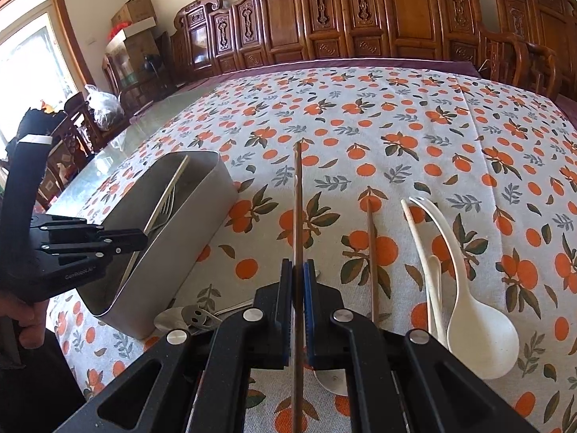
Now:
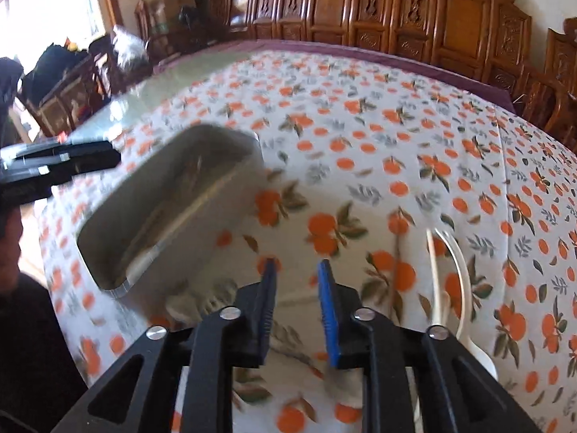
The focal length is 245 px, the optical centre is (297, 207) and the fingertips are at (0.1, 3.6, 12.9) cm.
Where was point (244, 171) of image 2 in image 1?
[210, 185]
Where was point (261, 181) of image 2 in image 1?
[231, 193]
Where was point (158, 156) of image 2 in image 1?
[134, 190]
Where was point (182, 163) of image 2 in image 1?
[158, 194]
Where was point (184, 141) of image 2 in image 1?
[157, 172]
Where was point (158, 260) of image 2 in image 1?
[140, 277]
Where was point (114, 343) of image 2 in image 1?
[115, 368]
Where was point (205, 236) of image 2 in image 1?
[186, 255]
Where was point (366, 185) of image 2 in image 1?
[333, 175]
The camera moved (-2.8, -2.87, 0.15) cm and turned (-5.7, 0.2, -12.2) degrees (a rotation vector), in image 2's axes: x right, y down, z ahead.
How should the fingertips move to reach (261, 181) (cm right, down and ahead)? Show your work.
Same point in image 1: (231, 193)
Lens distortion: small
Without the rotation = (231, 193) rotated by (5.7, -0.2, 12.2) degrees = (236, 154)
Shift in y = 154 − 181 = -27 px
Pixels from centre = 154 − 207 = -53 px
Depth = (focal length × move down − pixels from centre × move ahead) / shift = (245 × (-2.87) − (-53) × 0.15) / (-27) = (-703.15 − (-7.95)) / (-27) = -695.2 / (-27) = 25.7 cm
Right of the camera = (x − centre x) × depth / focal length = (261 − 297) × 25.7 / 245 = -3.8 cm
Down from the camera = (y − centre y) × depth / focal length = (181 − 207) × 25.7 / 245 = -2.7 cm
Offset = (right, down, depth) − fingertips = (-3.8, -2.7, 25.7) − (0.1, 3.6, 12.9) = (-3.9, -6.3, 12.8) cm
Is that point where the fingertips would close? no
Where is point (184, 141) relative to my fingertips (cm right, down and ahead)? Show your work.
Same point in image 1: (157, 172)
Lens distortion: too large to triangulate
Depth ≈ 27.4 cm
Right of the camera ≈ -14.0 cm
Down from the camera ≈ -8.2 cm
Offset = (right, down, depth) − fingertips = (-14.0, -8.2, 27.4) − (0.1, 3.6, 12.9) = (-14.1, -11.8, 14.5) cm
Is that point where the fingertips would close? no
